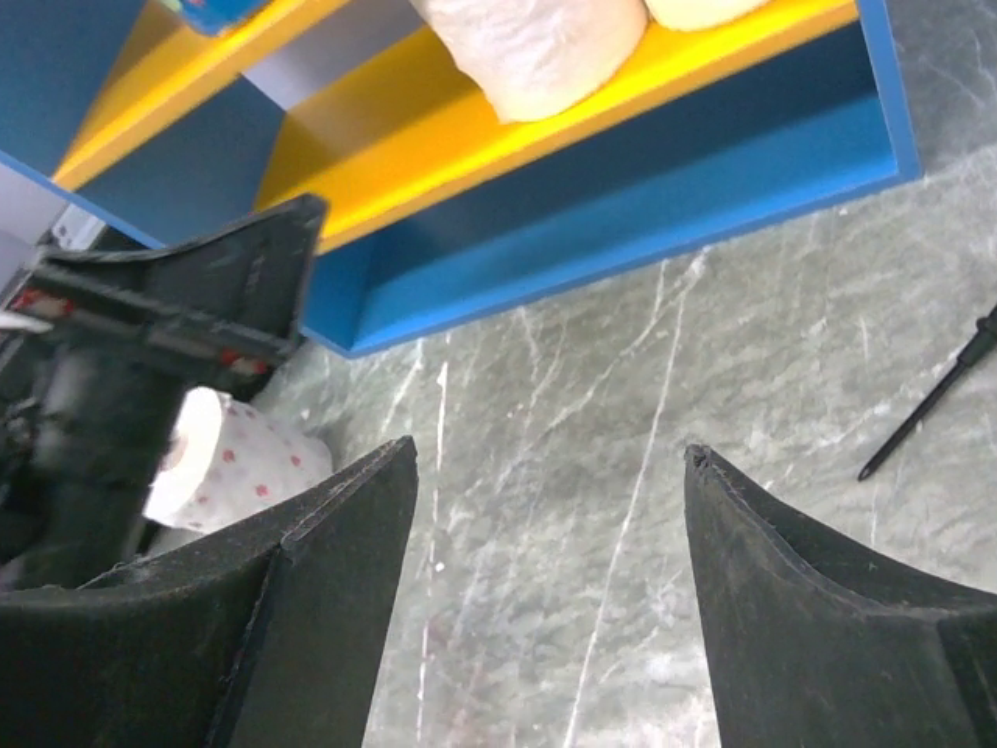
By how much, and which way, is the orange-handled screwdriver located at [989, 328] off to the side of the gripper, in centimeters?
right: 22 cm

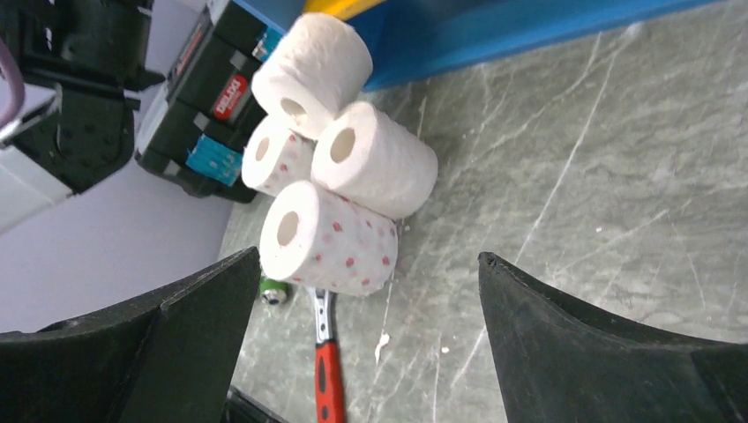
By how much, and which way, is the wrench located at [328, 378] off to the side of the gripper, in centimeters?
left: 5 cm

